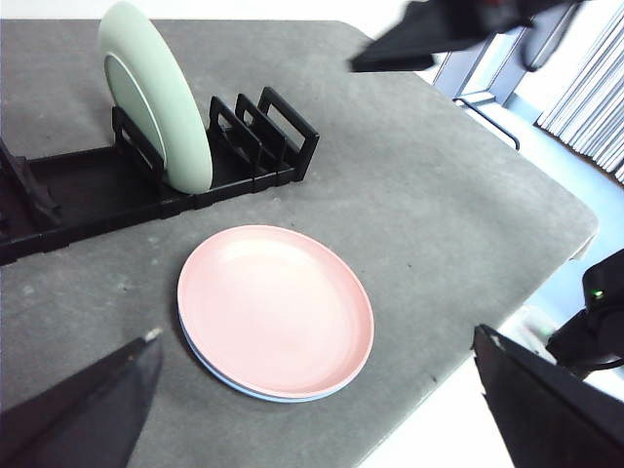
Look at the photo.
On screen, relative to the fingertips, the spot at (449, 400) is lower.
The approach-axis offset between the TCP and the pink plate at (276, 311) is 0.301m.
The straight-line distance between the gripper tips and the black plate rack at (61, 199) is 0.448m.
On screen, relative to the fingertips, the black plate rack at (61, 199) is higher.
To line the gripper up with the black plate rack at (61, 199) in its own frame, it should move 0.274m left and 0.059m down.
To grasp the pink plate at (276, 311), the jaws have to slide left.
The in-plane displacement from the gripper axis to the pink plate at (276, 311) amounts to 0.046m left and 0.167m down.
